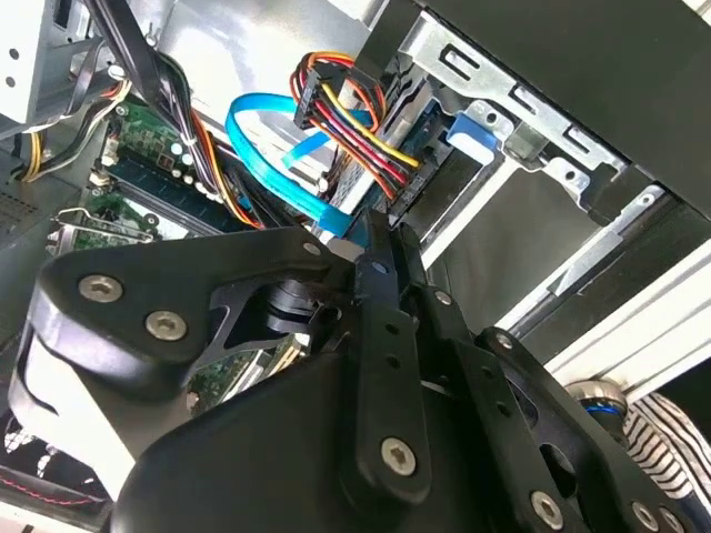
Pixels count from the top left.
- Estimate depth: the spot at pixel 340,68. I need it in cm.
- From the lens, the spot at pixel 340,68 is about 15.8 cm away.
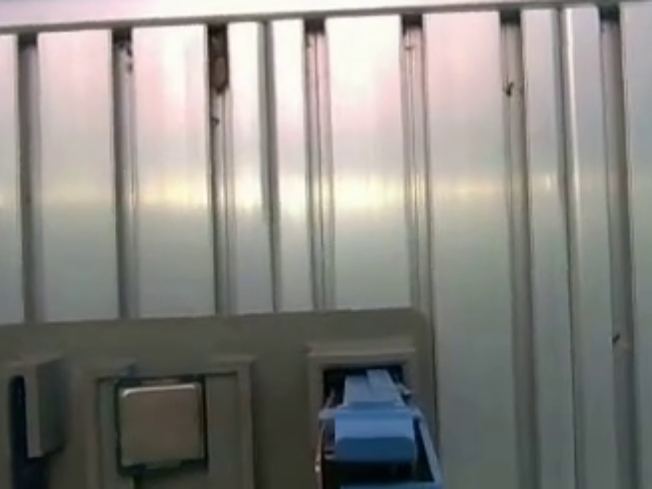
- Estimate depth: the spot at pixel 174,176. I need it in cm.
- From the lens, the spot at pixel 174,176 is about 32.7 cm away.
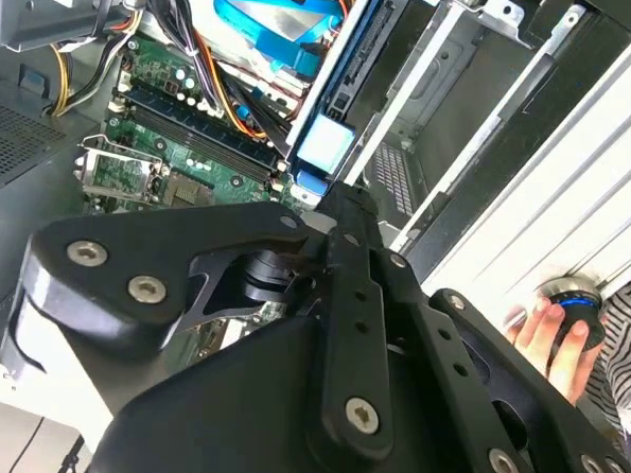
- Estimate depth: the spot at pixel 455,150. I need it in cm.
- From the lens, the spot at pixel 455,150 is about 27.6 cm away.
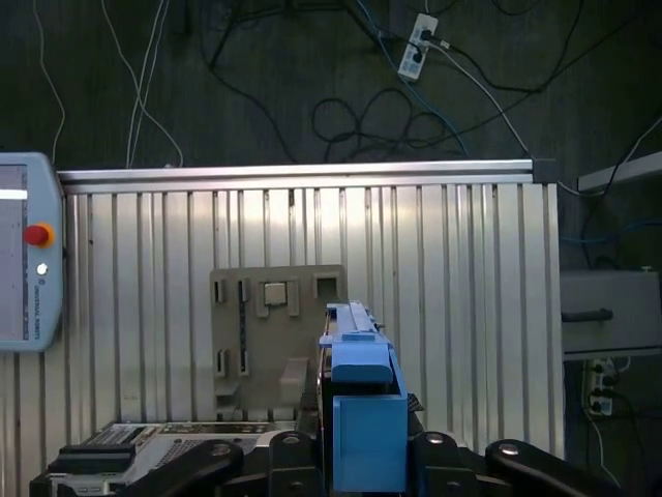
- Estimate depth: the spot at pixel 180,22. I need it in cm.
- From the lens, the spot at pixel 180,22 is about 150.0 cm away.
